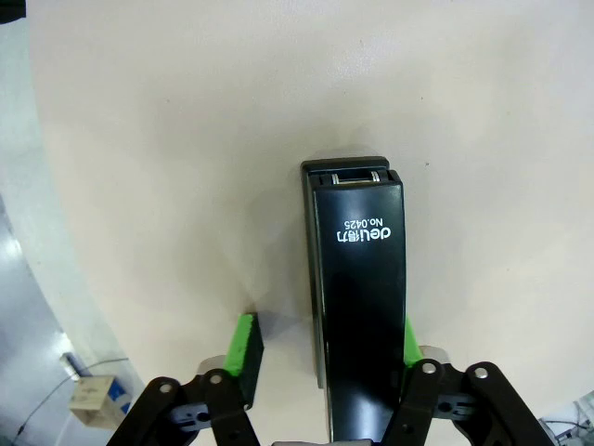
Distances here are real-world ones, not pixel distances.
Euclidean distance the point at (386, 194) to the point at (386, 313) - 37 millimetres
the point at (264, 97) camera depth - 111 millimetres
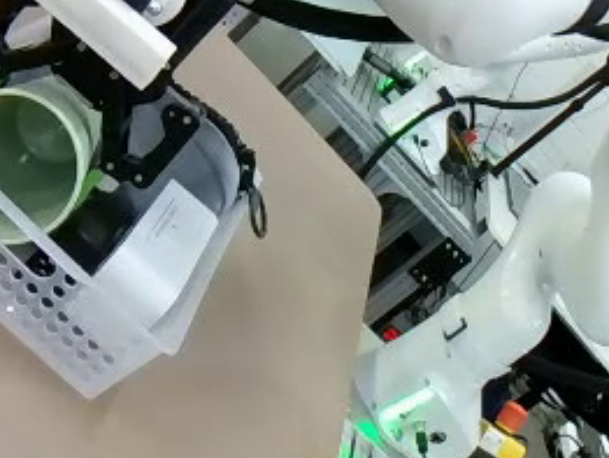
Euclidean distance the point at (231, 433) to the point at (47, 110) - 258 millimetres
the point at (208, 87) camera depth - 959 millimetres
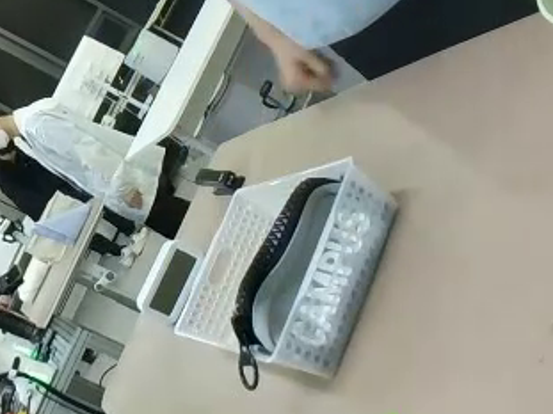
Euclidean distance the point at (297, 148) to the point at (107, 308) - 2378 millimetres
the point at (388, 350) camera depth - 549 millimetres
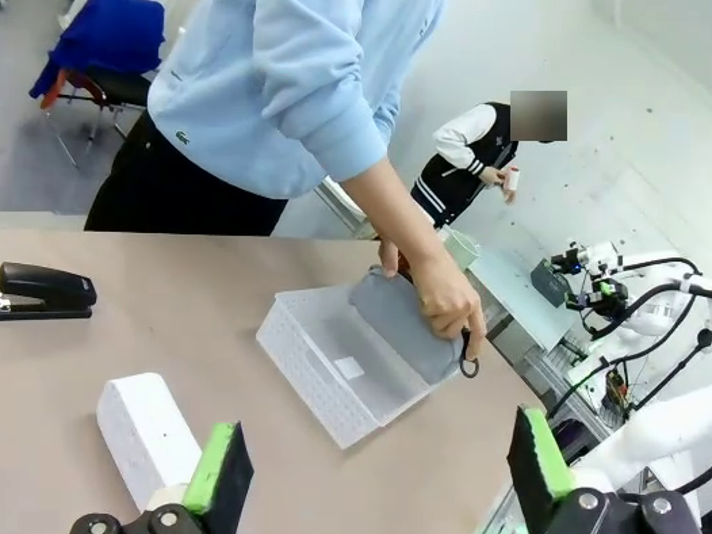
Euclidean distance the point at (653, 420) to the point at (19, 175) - 2393 millimetres
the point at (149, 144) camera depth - 746 millimetres
